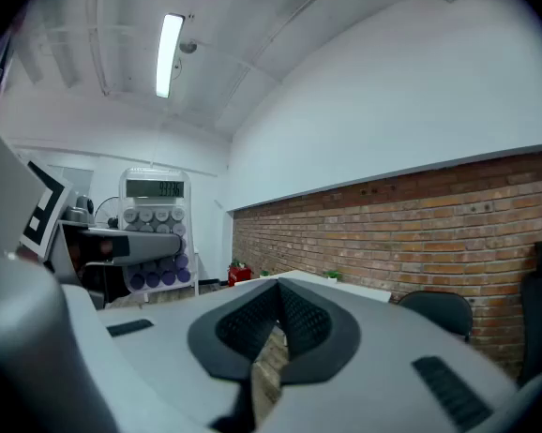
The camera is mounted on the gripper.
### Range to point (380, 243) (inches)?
28.0 inches

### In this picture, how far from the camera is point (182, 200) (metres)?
0.168 metres

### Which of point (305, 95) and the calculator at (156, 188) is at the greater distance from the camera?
Point (305, 95)

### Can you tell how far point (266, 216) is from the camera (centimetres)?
172.5 centimetres

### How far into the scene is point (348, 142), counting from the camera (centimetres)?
76.9 centimetres

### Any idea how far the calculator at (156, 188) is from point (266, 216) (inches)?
62.3 inches

